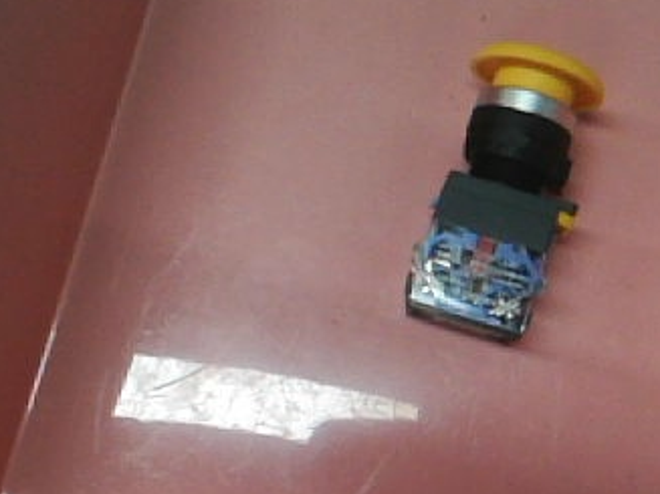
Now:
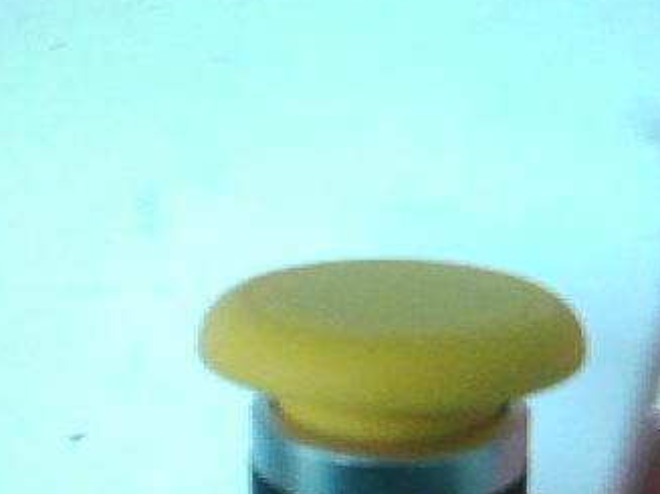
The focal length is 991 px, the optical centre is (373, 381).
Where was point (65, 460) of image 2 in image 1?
out of view
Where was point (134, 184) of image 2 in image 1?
out of view
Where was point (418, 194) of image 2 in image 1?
out of view
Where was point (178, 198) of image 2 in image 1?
out of view
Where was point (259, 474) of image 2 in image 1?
moved
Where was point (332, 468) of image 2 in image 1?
moved
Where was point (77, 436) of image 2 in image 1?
out of view
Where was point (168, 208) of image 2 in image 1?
out of view
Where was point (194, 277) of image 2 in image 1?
out of view
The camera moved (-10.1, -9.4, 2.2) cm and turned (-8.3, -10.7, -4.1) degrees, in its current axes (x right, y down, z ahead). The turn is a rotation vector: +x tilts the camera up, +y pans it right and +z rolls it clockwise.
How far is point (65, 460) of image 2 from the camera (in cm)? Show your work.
In image 1: out of view, so can't triangulate
Estimated depth ≈ 31.6 cm
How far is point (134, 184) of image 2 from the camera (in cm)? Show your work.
In image 1: out of view, so can't triangulate
Estimated depth ≈ 30.6 cm
